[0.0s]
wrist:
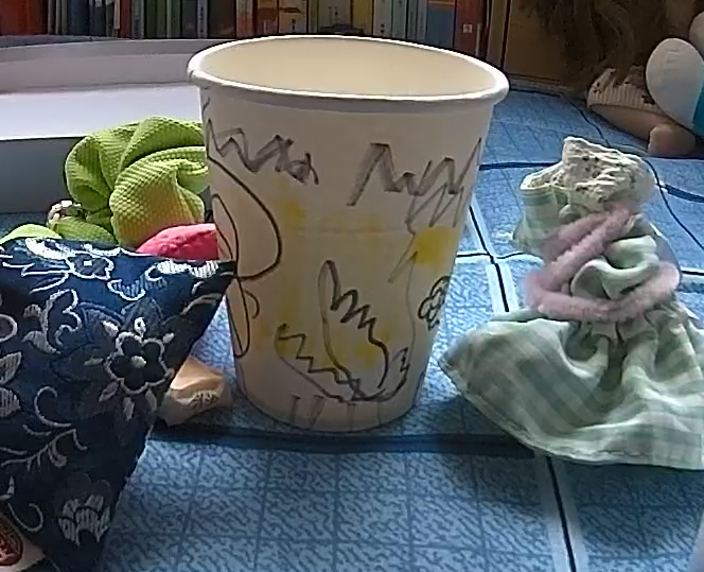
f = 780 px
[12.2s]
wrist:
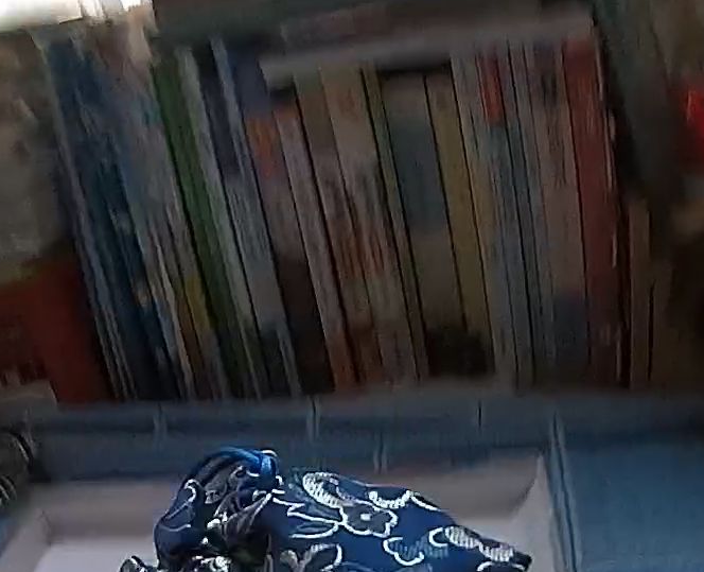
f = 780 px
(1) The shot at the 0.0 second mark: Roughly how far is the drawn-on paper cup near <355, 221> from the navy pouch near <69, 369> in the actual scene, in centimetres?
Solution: 6.9 cm
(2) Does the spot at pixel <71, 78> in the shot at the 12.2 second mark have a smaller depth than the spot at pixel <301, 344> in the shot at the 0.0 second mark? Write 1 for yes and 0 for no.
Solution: 0
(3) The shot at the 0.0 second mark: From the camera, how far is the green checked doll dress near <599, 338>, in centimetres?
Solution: 19.7 cm
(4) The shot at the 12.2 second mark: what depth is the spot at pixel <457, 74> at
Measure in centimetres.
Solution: 48.4 cm
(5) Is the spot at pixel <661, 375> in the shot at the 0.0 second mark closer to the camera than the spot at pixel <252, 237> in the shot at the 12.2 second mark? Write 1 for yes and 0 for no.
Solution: 1
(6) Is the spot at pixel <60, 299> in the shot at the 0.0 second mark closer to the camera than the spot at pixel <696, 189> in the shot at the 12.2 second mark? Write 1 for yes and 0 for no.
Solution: 1
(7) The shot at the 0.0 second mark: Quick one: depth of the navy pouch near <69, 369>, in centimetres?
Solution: 15.7 cm
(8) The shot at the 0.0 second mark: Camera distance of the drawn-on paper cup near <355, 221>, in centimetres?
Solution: 17.2 cm
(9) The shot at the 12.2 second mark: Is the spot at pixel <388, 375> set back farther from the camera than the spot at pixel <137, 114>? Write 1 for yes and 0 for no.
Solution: 1
